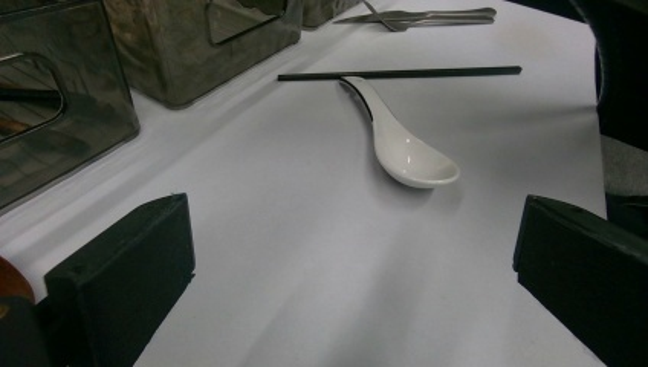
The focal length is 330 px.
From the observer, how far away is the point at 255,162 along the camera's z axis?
0.20 metres

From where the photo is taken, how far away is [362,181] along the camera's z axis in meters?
0.20

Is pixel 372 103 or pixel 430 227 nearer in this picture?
pixel 430 227

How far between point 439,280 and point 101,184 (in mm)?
177

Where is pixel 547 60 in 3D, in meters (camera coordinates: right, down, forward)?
(0.241, -0.132, 0.353)

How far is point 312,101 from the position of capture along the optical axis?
0.799 ft

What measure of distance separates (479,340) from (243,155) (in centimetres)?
15.3

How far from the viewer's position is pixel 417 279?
0.16 meters

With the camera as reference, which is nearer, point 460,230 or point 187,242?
point 187,242

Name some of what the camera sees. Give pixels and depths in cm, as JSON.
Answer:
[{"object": "white spoon", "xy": [405, 150], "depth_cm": 20.4}]

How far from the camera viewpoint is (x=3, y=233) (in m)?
0.14

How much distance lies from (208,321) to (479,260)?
0.438 feet

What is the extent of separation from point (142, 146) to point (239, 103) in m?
0.07

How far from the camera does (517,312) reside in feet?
0.51

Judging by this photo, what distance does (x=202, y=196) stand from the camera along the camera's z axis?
0.17 metres

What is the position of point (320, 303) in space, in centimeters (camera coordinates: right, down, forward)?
(-0.2, 5.2, 14.5)

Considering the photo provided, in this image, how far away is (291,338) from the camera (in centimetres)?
13.3
